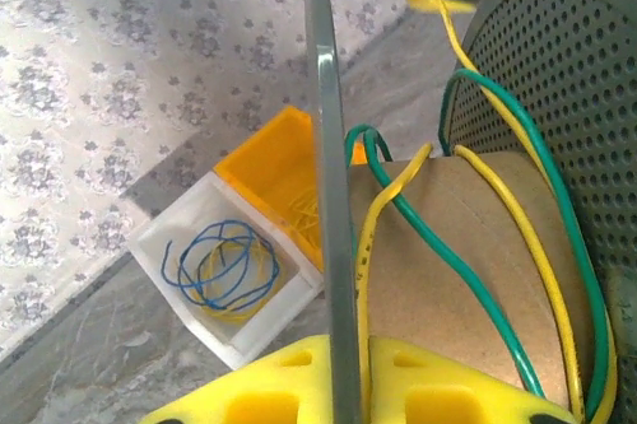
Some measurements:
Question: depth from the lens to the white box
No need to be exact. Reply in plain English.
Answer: In camera coordinates, the white box has a depth of 57cm.

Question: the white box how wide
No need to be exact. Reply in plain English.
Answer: The width across the white box works out to 12cm.

